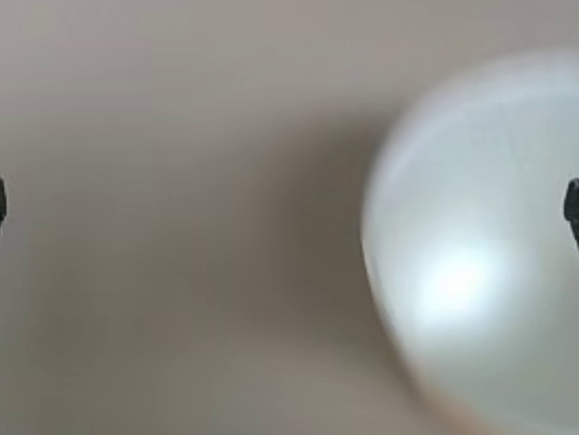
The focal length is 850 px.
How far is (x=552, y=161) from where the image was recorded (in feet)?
0.639

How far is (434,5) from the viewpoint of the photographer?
0.286 m

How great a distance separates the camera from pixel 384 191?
7.08 inches

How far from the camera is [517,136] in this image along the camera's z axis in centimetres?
18.9

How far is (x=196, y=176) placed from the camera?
0.861ft
